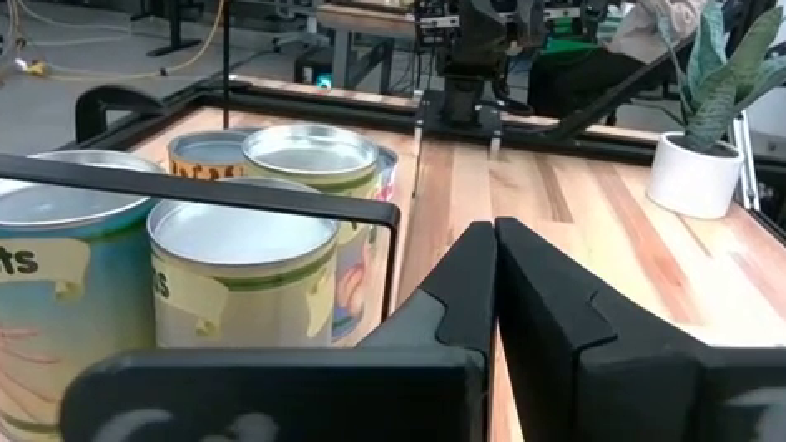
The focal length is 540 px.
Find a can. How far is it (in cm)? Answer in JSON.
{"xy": [243, 260], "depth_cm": 17.7}
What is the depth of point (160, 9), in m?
4.731
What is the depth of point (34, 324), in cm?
19.0
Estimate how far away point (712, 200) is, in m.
0.603
